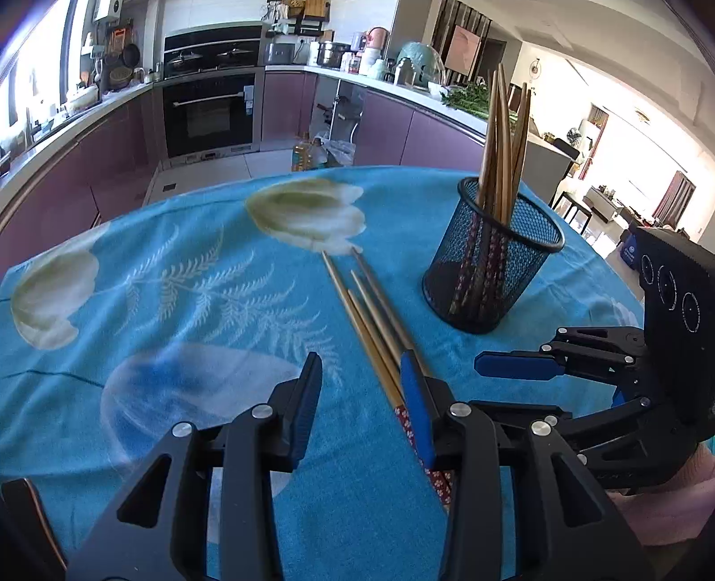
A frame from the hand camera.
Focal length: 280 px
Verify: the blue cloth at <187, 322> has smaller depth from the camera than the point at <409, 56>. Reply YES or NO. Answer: YES
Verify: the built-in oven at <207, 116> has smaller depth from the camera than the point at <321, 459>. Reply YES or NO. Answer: NO
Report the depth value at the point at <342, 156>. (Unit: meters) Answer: Roughly 1.536 meters
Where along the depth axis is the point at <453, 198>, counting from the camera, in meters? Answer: Roughly 0.362 meters
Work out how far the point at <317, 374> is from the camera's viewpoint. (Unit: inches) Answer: Roughly 4.3 inches
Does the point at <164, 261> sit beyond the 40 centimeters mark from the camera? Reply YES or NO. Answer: NO
